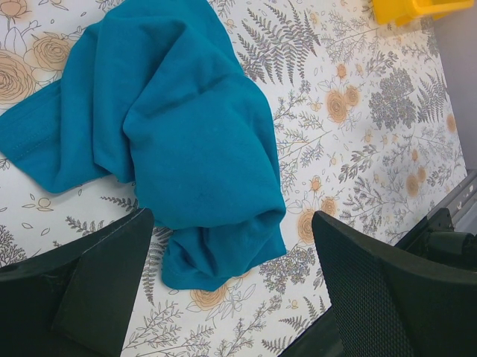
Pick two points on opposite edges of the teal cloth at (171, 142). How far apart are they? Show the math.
Actual span ≈ 24.3 cm
Edges: (73, 47), (285, 252)
Apparent span = √((285 - 73)² + (252 - 47)²) = 295 px
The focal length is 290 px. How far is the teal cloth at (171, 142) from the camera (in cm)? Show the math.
Distance = focal length · actual span / apparent span = 290 · 24.3 / 295 = 23.9 cm
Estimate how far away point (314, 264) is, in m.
0.359
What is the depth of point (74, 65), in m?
0.212
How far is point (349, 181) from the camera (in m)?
0.405
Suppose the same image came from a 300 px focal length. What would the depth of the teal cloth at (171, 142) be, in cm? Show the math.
Distance = focal length · actual span / apparent span = 300 · 24.3 / 295 = 24.7 cm
